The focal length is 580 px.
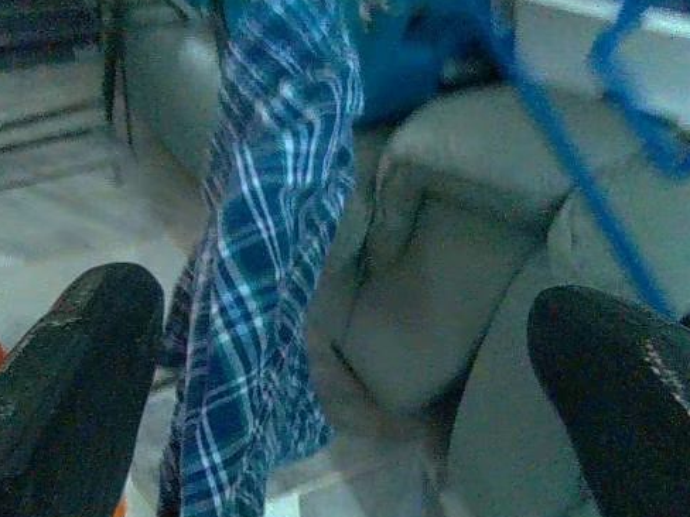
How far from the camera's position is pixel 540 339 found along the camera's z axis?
0.312 ft

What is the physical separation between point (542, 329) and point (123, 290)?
6.4 cm

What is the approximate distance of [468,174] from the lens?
638 millimetres

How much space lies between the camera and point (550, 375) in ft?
0.31

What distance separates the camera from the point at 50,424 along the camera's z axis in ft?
0.20

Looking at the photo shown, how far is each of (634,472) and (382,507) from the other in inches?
32.67

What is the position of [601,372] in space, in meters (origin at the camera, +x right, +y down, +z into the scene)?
(0.035, 0.015, 0.079)

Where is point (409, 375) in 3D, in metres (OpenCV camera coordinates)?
(0.101, 0.185, 0.914)

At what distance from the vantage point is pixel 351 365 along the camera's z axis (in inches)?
37.53

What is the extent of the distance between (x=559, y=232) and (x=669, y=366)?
1.696 feet

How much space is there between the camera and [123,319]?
76mm

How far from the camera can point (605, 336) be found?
0.08m

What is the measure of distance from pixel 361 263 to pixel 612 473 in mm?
791

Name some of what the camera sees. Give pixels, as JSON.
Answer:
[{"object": "plaid shirt", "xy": [266, 209]}]

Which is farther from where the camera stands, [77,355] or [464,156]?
[464,156]

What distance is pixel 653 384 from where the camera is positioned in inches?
2.80

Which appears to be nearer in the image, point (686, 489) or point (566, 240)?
point (686, 489)
